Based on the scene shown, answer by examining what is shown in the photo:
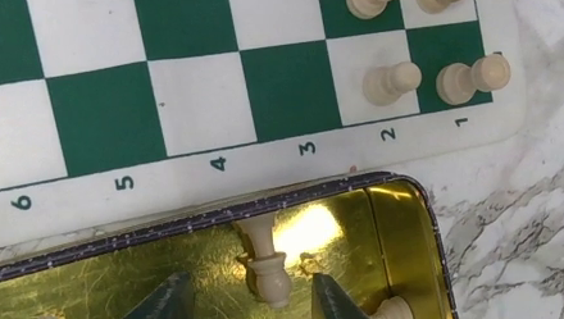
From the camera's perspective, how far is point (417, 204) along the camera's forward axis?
0.185 metres

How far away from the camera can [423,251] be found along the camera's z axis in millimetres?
190

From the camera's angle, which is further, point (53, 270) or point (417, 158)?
point (417, 158)

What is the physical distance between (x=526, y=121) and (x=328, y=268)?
0.391 feet

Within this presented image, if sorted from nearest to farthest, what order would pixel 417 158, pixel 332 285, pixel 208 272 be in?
pixel 332 285, pixel 208 272, pixel 417 158

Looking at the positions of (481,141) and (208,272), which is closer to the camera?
(208,272)

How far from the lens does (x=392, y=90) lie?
8.77 inches

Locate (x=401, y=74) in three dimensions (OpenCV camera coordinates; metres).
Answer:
(0.045, -0.031, 0.215)

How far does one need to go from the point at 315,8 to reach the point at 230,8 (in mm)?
36

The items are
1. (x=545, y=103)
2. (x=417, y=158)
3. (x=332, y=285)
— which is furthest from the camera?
(x=545, y=103)

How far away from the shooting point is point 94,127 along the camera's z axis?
20.6 cm

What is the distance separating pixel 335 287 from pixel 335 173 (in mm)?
107

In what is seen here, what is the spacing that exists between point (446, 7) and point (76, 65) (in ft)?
0.503

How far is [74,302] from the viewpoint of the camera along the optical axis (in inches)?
7.80

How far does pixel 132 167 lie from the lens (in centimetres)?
20.8

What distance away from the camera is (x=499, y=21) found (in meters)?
0.259

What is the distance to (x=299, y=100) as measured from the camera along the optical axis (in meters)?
0.229

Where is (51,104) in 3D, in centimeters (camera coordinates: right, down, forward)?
(-8.3, -2.0, 20.3)

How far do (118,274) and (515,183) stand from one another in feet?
0.595

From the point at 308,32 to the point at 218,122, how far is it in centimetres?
5.3

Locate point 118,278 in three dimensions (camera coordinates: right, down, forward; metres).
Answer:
(-0.061, 0.045, 0.203)

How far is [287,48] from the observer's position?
229 mm

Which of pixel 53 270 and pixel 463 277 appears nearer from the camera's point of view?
pixel 53 270
